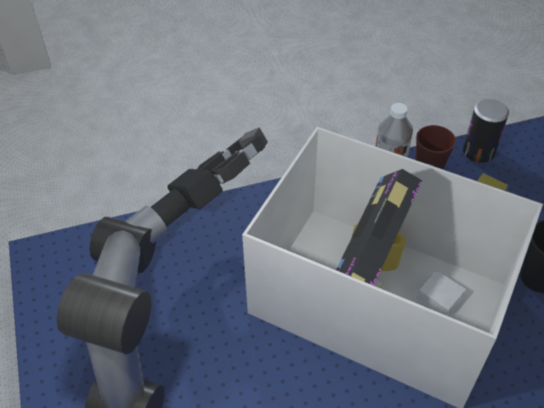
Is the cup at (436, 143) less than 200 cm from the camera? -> Yes
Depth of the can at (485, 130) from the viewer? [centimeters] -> 134 cm
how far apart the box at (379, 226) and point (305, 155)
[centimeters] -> 22 cm
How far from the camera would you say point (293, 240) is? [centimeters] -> 127 cm
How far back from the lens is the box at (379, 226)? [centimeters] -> 98 cm
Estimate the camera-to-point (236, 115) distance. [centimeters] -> 259 cm
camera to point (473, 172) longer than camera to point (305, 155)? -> Yes
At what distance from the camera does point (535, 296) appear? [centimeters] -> 120 cm
